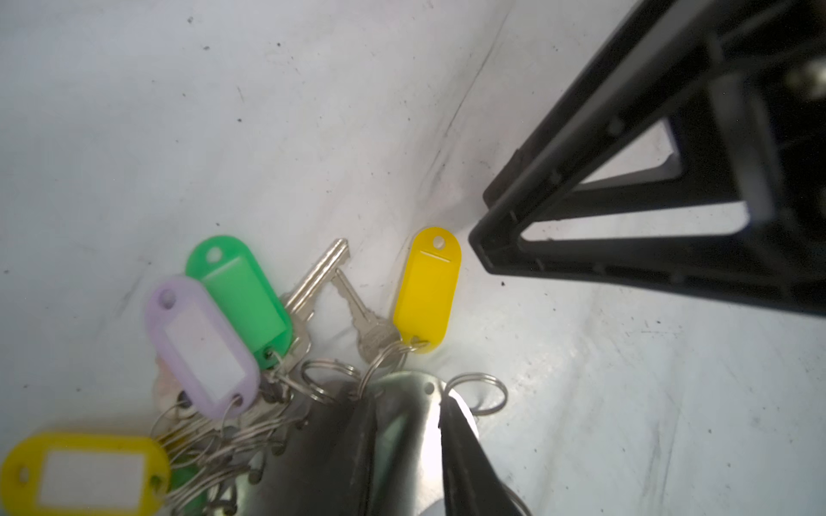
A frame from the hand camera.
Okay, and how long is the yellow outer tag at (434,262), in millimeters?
It comes to about 44 mm.
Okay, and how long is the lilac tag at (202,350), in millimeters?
It comes to about 49 mm.
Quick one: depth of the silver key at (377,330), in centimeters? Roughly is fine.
The camera is 11 cm from the silver key at (377,330).
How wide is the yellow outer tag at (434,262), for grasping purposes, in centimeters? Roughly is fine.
2 cm
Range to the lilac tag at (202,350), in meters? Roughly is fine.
Estimated at 0.09 m.
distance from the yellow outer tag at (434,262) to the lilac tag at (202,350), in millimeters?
Roughly 86 mm.
